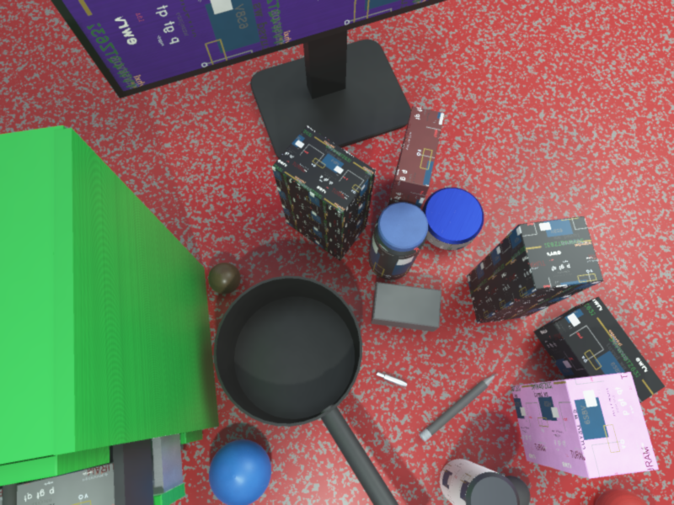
Operator: What depth does the camera see the marker at (x=456, y=408) at? A rough figure will do.
Robot: 24 inches.
Operator: What's the distance from my viewpoint to the jar at (x=397, y=240)? A rough figure will do.
Robot: 22 inches.
Operator: What's the range from the camera to the box at (x=324, y=191)? A rough figure will do.
Robot: 21 inches.
Operator: Who's closer to the camera, pixel (x=495, y=120) or pixel (x=211, y=28)?
Robot: Pixel (x=211, y=28).
Operator: Is it the case that pixel (x=106, y=215) lies farther from the camera than pixel (x=32, y=369)? Return a boolean.
Robot: True
Operator: Quick check: how far is the box at (x=324, y=191) from the marker at (x=456, y=408)? A rough figure will do.
Robot: 13 inches.
Operator: Could you check if pixel (x=13, y=267) is closer to the camera than 6 inches? Return a boolean.
Robot: False
